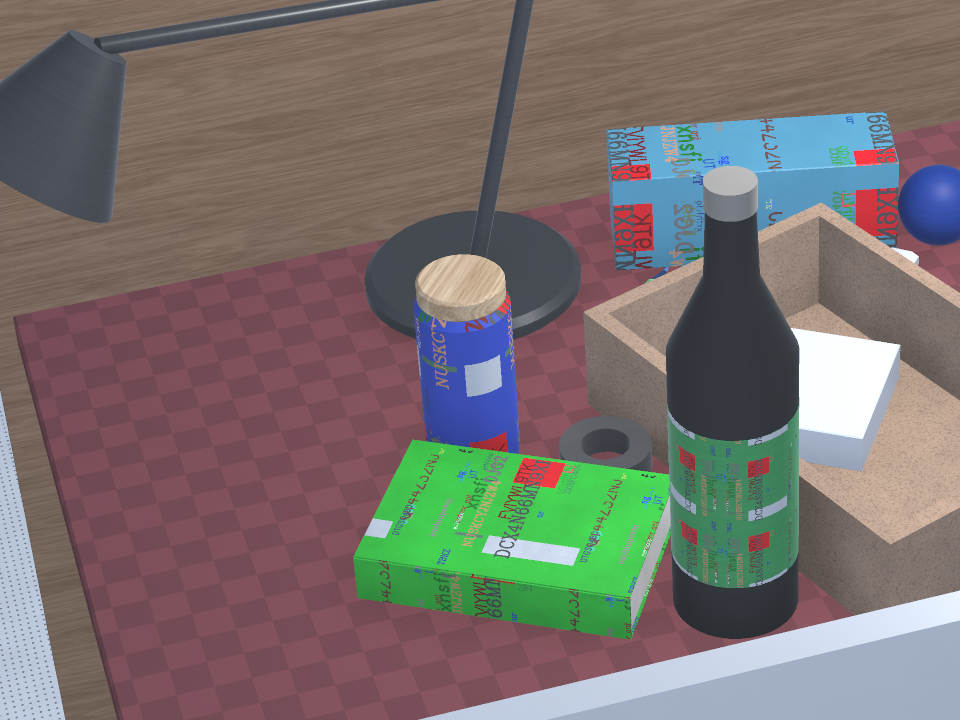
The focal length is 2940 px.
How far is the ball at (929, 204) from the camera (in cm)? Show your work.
Physical span ≈ 5.4 cm
Edge pixels: (929, 166), (929, 243)
Span in the image = 243 - 166 = 77 px
Depth = focal length * physical span / span in the image = 2940 * 5.4 / 77 = 206.2 cm
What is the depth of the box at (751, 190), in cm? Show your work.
Physical span ≈ 20.0 cm
Edge pixels: (610, 199), (898, 181)
Span in the image = sqrt((898 - 610)^2 + (199 - 181)^2) = 289 px
Depth = focal length * physical span / span in the image = 2940 * 20.0 / 289 = 203.5 cm
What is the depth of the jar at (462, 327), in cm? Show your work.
Physical span ≈ 12.3 cm
Edge pixels: (458, 255), (471, 447)
Span in the image = sqrt((471 - 458)^2 + (447 - 255)^2) = 192 px
Depth = focal length * physical span / span in the image = 2940 * 12.3 / 192 = 188.3 cm
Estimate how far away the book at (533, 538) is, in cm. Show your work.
Physical span ≈ 17.9 cm
Edge pixels: (374, 515), (660, 558)
Span in the image = sqrt((660 - 374)^2 + (558 - 515)^2) = 289 px
Depth = focal length * physical span / span in the image = 2940 * 17.9 / 289 = 182.1 cm
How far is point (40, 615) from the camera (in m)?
3.07
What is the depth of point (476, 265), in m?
1.84
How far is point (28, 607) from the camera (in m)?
3.08
